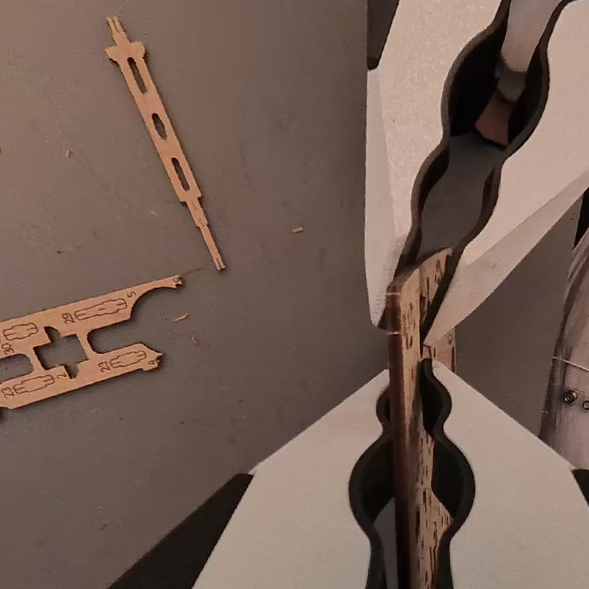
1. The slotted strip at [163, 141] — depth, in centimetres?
21.9 centimetres.
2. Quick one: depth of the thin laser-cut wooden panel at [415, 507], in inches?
4.3 inches.
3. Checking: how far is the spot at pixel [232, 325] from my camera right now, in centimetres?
23.1 centimetres.
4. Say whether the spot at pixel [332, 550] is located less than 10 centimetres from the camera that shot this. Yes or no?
Yes.
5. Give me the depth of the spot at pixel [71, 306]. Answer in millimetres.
214 millimetres.
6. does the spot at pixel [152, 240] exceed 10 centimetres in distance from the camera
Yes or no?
Yes.
